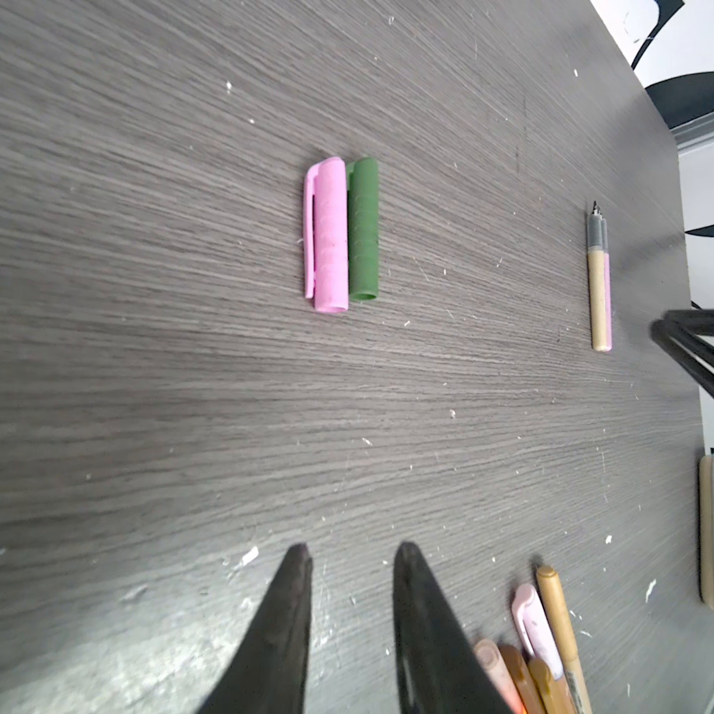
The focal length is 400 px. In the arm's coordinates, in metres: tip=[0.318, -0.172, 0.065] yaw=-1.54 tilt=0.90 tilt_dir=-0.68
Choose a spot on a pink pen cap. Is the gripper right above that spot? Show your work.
Pink pen cap: pixel (328, 236)
Spot straight below the gripper: (244, 524)
Offset right in the picture ≈ 0.023 m
Offset up in the picture ≈ 0.098 m
Picture right, in the arm's axes = (cos(yaw), sin(yaw)) = (cos(-1.54), sin(-1.54)) = (0.031, -1.000)
Picture up, in the arm's axes = (-sin(yaw), cos(yaw)) = (1.000, 0.031)
Move = offset right × picture right + offset up × picture up = 0.023 × (0.031, -1.000) + 0.098 × (1.000, 0.031) = (0.099, -0.020) m
Target = tip + move = (0.318, -0.172) + (0.099, -0.020) = (0.417, -0.192) m
Length of the move = √(0.099² + (-0.020)²) = 0.101 m
Lined up (within 0.02 m)? 0.101 ≥ 0.02, so no
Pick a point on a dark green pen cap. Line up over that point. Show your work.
Dark green pen cap: pixel (363, 227)
Spot straight below the gripper: (244, 524)
Offset right in the picture ≈ 0.041 m
Offset up in the picture ≈ 0.107 m
Picture right, in the arm's axes = (cos(yaw), sin(yaw)) = (cos(-1.54), sin(-1.54)) = (0.031, -1.000)
Picture up, in the arm's axes = (-sin(yaw), cos(yaw)) = (1.000, 0.031)
Move = offset right × picture right + offset up × picture up = 0.041 × (0.031, -1.000) + 0.107 × (1.000, 0.031) = (0.108, -0.038) m
Target = tip + move = (0.318, -0.172) + (0.108, -0.038) = (0.426, -0.210) m
Length of the move = √(0.108² + (-0.038)²) = 0.114 m
Lined up before moving (within 0.02 m)? 0.114 ≥ 0.02, so no
